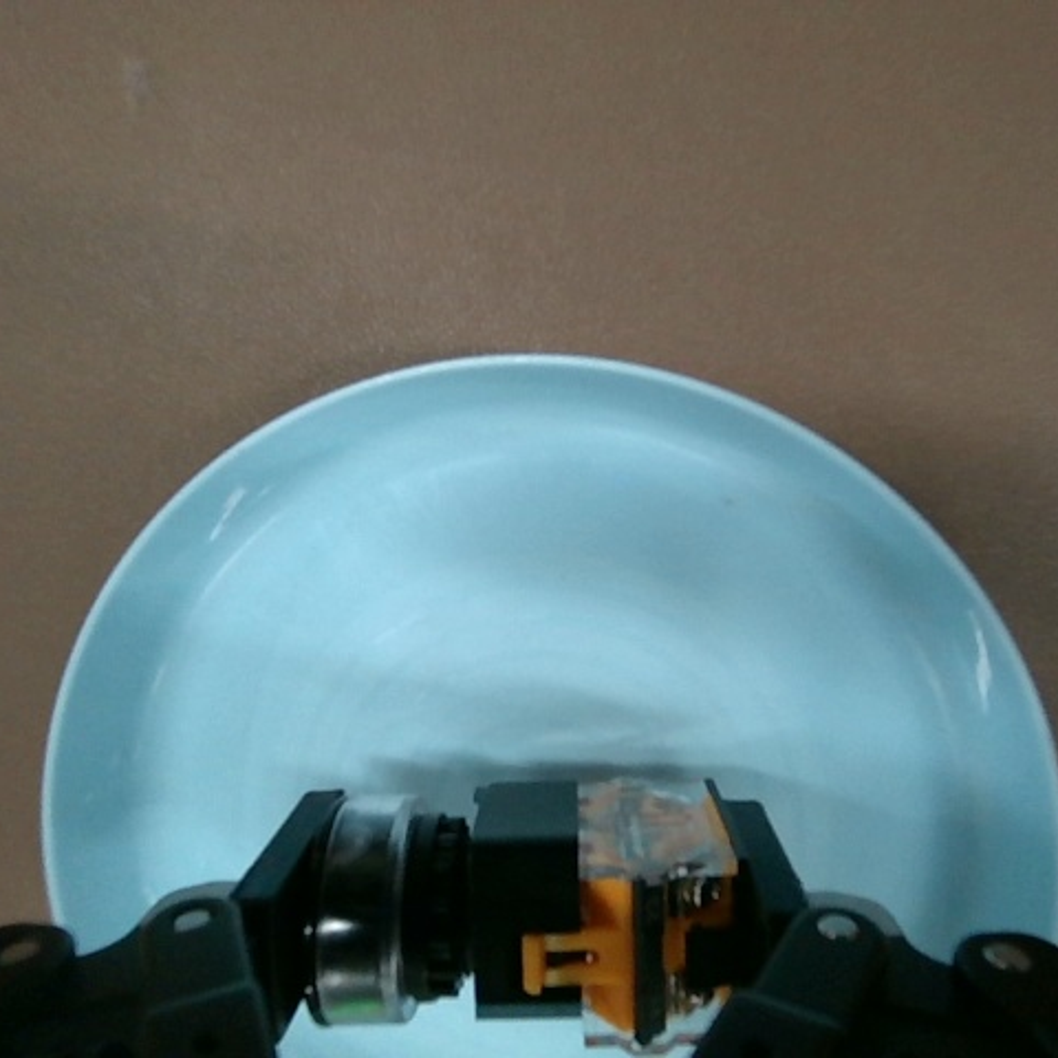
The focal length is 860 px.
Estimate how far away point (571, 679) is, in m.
0.155
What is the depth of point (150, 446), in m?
0.164
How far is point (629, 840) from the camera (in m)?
0.133
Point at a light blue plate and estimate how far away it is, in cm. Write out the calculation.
Position in the image: (463, 574)
Opposite edges: (75, 648), (1018, 658)
Size in pixels = √((1018 - 75)² + (658 - 648)²) = 943 px
Real size ≈ 16.4 cm
Depth = focal length · real size / size in pixels = 860 · 16.4 / 943 = 15.0 cm
